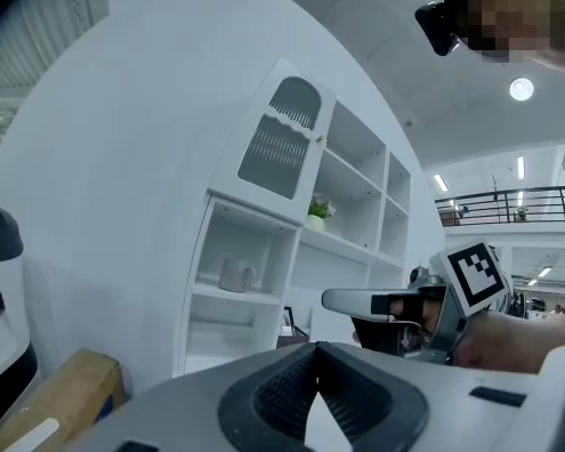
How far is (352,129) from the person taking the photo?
83.0 centimetres

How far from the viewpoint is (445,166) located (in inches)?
158.99

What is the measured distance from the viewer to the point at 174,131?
649 mm

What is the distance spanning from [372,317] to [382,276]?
0.94m

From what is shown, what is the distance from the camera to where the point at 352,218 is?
0.89m

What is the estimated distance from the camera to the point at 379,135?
2.755ft

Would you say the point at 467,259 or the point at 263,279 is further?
the point at 263,279

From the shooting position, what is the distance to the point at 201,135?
64.6 centimetres

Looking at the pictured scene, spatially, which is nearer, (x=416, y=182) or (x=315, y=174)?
(x=315, y=174)

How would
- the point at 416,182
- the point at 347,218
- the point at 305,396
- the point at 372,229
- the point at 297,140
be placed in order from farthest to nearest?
the point at 416,182
the point at 347,218
the point at 372,229
the point at 297,140
the point at 305,396

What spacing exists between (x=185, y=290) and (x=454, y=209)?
19.685 feet

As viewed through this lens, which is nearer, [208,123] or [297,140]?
[297,140]

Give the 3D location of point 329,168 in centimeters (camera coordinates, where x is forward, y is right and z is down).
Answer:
(73.6, 20.0, -25.9)

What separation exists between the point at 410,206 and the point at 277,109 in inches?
35.45

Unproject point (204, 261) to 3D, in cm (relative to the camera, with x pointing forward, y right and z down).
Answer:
(63.8, -30.1, 13.0)

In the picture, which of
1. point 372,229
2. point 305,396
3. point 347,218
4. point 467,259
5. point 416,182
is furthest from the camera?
point 416,182

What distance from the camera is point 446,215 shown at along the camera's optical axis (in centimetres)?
362.0

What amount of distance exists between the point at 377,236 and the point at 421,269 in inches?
24.28

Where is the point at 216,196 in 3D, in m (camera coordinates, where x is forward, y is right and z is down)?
(0.462, -0.177, -0.080)

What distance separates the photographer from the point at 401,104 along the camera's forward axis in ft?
12.04

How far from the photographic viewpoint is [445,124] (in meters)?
3.40

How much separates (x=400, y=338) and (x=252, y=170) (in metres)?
0.51

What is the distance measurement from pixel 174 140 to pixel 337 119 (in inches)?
29.42
